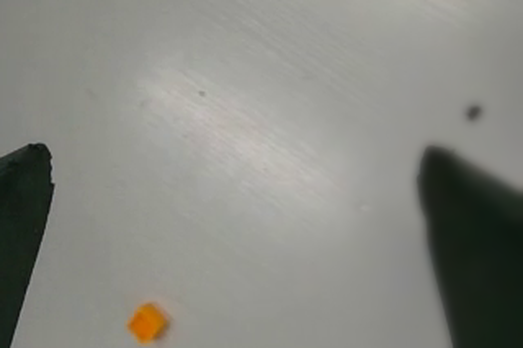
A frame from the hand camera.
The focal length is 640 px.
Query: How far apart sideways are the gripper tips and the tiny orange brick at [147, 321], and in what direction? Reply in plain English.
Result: 5.7 cm to the left to line up with the tiny orange brick at [147, 321].
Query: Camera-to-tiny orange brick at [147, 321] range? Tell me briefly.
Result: Roughly 37.0 cm.
